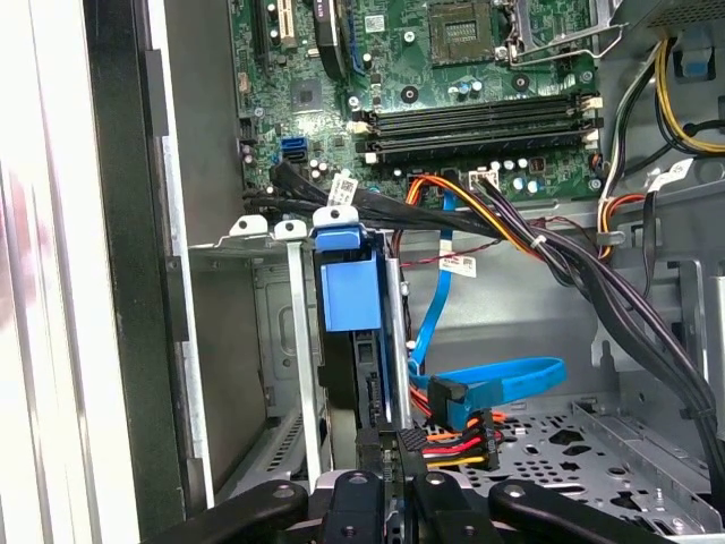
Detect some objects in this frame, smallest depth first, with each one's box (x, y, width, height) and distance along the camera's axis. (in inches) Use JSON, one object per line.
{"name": "black power cable bundle", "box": [250, 163, 475, 352], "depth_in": 8.3}
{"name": "yellow cable", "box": [655, 42, 70, 111], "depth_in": 11.0}
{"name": "black power cable bundle", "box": [614, 65, 41, 115], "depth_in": 11.4}
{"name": "black RAM slot", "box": [366, 128, 225, 36], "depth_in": 11.5}
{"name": "black RAM slot", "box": [366, 125, 226, 26], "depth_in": 11.6}
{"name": "black RAM slot", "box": [366, 95, 215, 32], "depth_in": 11.7}
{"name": "black RAM slot", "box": [373, 107, 204, 24], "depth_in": 11.7}
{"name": "black RAM slot", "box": [374, 113, 197, 25], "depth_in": 11.8}
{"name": "black RAM slot", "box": [250, 0, 20, 75], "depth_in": 12.1}
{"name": "green motherboard", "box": [230, 0, 370, 202], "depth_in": 12.2}

